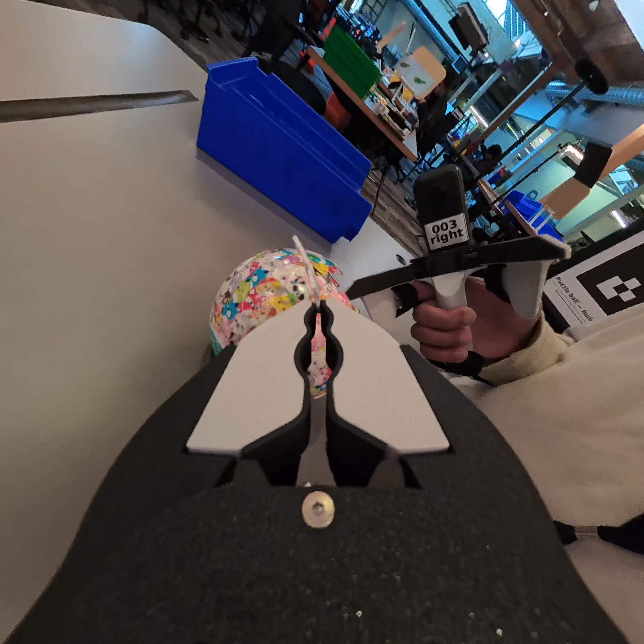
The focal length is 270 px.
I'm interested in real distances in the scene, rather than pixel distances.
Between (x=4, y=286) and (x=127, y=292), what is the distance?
0.233 feet

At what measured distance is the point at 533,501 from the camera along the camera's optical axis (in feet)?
0.177

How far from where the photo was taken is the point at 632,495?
0.201 metres

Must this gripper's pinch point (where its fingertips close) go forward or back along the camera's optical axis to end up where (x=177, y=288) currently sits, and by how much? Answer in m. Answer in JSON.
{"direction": "forward", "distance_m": 0.126}

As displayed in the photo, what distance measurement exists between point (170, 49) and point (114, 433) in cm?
72.2

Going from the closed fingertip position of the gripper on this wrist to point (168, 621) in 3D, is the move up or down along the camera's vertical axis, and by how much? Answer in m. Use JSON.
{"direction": "down", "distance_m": 0.051}

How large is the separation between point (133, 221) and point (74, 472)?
0.758ft

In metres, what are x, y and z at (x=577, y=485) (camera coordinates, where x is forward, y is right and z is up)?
(0.225, 0.213, -0.136)

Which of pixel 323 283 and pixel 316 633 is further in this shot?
pixel 323 283

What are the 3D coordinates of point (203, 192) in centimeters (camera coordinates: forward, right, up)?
(36.8, -16.1, 17.7)

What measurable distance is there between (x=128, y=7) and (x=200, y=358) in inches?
126.21

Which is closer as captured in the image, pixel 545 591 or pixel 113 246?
pixel 545 591

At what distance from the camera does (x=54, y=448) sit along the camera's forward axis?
0.164m

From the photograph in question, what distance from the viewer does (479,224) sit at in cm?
342.0

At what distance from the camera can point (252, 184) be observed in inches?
17.41

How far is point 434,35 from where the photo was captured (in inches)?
192.08

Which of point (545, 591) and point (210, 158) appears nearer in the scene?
point (545, 591)

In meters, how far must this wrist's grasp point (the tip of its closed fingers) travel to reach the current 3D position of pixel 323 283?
0.050

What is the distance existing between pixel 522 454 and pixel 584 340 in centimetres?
16.9

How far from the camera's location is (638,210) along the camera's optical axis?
421.9 cm

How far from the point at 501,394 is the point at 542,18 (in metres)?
8.038

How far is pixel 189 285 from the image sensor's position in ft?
0.914

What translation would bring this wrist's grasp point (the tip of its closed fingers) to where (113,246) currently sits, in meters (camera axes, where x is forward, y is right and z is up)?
(0.111, -0.194, 0.062)

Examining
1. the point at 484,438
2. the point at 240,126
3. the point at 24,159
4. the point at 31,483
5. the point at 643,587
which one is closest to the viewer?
the point at 484,438

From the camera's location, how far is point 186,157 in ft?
1.261

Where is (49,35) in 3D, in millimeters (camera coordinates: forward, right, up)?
(350, -353, 371)

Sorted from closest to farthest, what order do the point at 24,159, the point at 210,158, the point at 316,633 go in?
the point at 316,633 → the point at 24,159 → the point at 210,158
